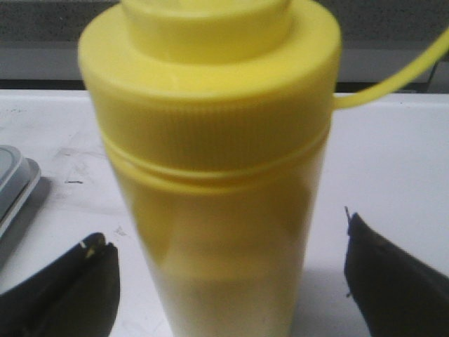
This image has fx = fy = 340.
Prompt: How far the fingers are from the bottle @ (218, 168)?
Response: 0.050 m

